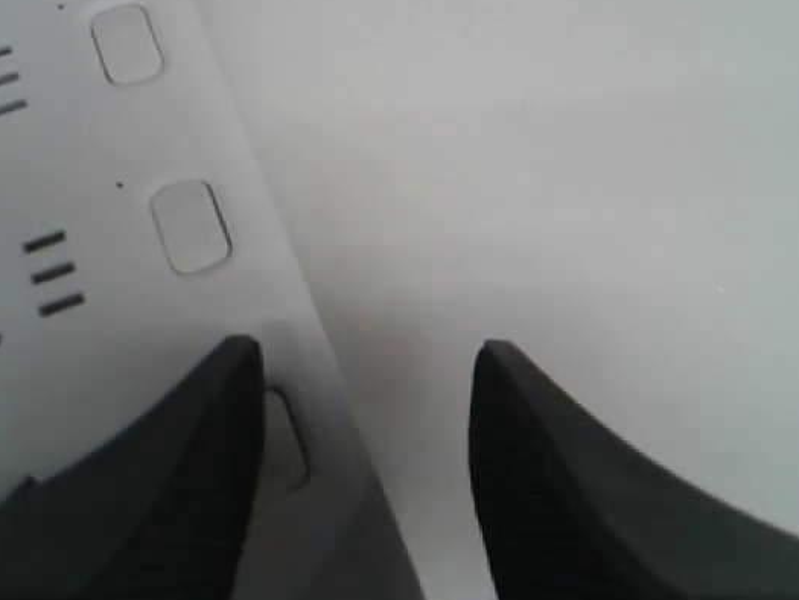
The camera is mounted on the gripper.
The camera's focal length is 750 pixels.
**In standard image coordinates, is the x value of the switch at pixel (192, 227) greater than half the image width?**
no

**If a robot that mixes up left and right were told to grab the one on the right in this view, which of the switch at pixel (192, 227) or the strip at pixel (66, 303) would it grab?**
the strip

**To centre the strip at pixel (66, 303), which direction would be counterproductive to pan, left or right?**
right

